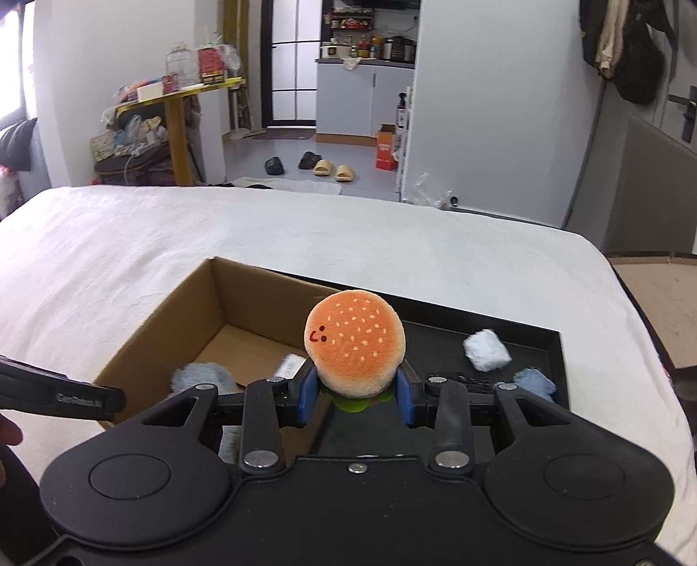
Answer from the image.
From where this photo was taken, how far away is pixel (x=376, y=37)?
It's 214.3 cm away.
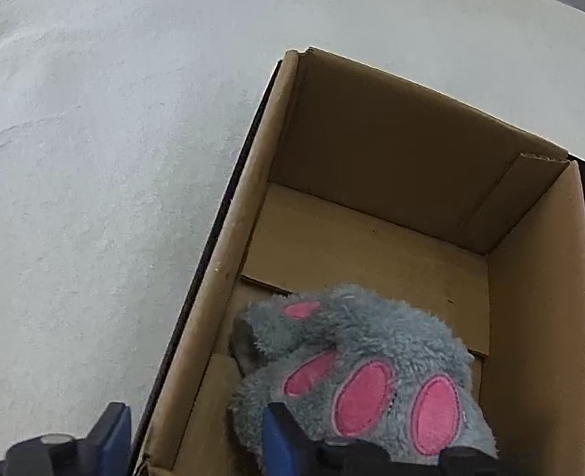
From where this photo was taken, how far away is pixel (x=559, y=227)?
It's 24.4 cm away.
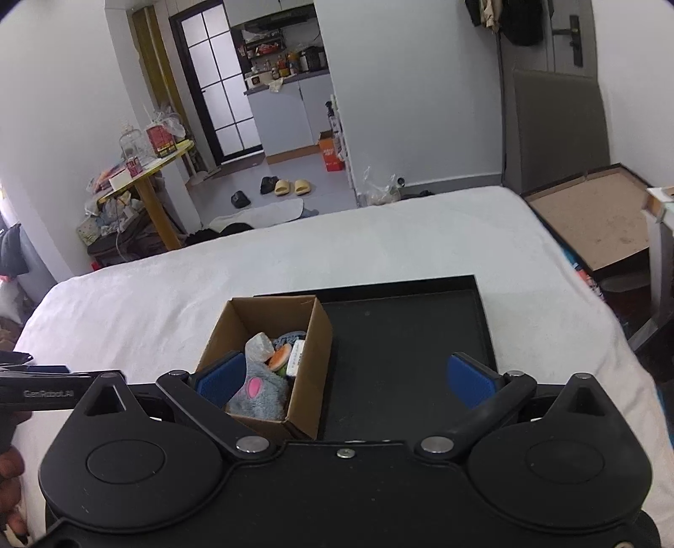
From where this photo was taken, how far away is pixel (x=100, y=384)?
It's 6.7 cm away.
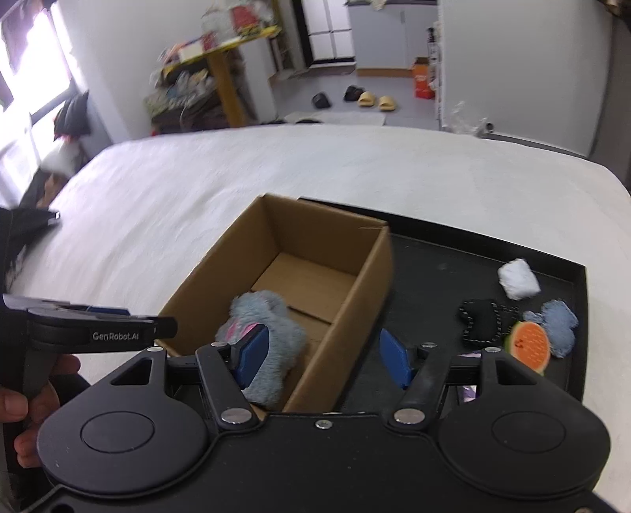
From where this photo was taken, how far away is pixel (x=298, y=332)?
It's 25.2 cm away.
